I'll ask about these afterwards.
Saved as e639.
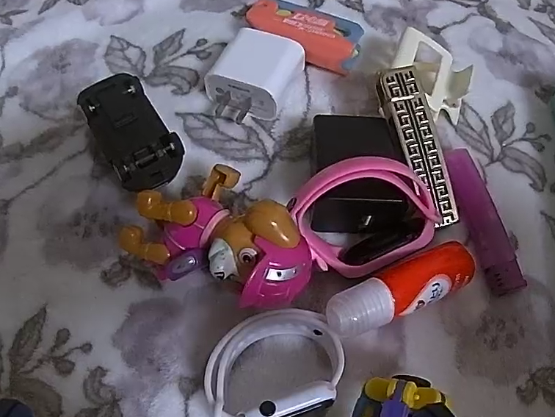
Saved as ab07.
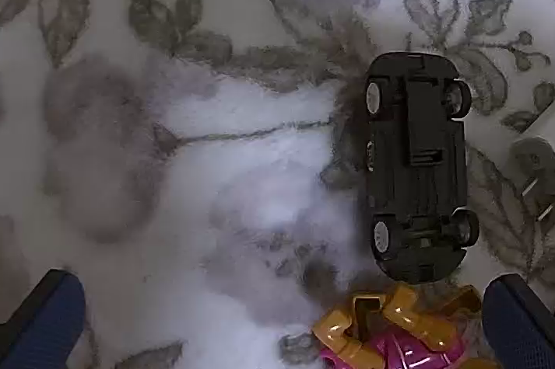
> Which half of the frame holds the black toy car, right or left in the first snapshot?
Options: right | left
left
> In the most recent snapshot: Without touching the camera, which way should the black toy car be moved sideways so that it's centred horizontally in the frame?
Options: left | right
left
